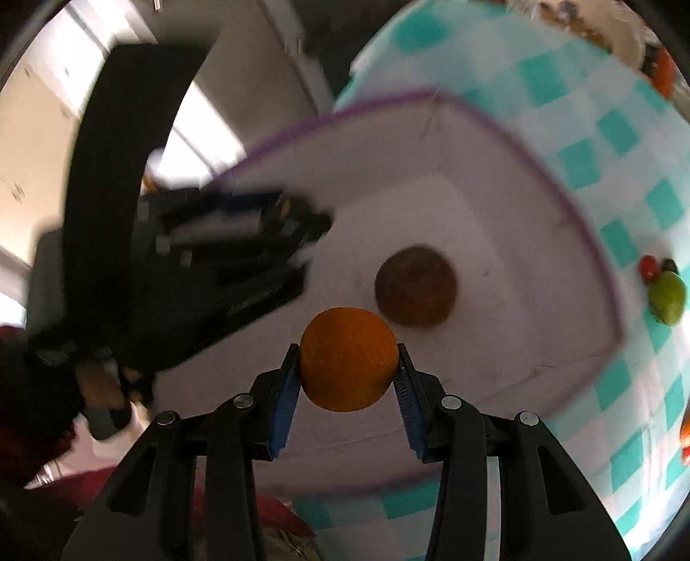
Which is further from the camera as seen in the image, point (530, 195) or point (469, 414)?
point (530, 195)

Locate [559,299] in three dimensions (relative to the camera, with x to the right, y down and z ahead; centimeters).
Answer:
(15.6, 0.9, 14.8)

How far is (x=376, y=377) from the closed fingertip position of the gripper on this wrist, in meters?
0.035

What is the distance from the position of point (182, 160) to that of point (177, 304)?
137.8 cm

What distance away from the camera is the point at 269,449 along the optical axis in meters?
0.062

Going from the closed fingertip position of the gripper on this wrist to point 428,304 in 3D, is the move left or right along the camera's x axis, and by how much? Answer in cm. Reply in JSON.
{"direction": "right", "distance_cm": 5.7}

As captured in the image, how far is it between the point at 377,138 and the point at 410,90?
6.3 cm

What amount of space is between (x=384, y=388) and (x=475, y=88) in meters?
0.276

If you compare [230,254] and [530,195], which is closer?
[230,254]

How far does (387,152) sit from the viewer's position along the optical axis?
0.238 m

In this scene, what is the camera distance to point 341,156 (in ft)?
0.772

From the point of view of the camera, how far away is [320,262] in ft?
0.944

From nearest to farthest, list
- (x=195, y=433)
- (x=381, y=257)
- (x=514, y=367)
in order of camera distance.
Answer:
(x=195, y=433)
(x=514, y=367)
(x=381, y=257)

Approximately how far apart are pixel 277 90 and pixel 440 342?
0.734 m

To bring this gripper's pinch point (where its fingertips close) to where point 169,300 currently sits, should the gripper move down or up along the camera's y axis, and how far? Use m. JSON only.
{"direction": "up", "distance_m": 0.032}

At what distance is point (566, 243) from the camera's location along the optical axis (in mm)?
129

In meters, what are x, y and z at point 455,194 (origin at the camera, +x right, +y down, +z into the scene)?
(0.121, -0.103, 0.267)

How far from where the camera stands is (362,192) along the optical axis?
28.2 centimetres

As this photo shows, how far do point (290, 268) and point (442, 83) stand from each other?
0.774 ft

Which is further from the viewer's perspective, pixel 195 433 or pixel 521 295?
pixel 521 295

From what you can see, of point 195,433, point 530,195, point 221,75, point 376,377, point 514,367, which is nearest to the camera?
point 195,433

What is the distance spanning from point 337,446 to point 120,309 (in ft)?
0.701

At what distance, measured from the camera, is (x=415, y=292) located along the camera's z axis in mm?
187

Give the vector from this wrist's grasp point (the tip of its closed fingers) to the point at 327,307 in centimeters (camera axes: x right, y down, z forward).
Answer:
(-2.0, -1.6, 13.5)

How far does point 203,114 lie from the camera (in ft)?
2.497

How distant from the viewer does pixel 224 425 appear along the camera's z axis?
6.4cm

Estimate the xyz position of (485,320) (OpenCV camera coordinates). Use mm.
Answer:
(125, 30, 215)
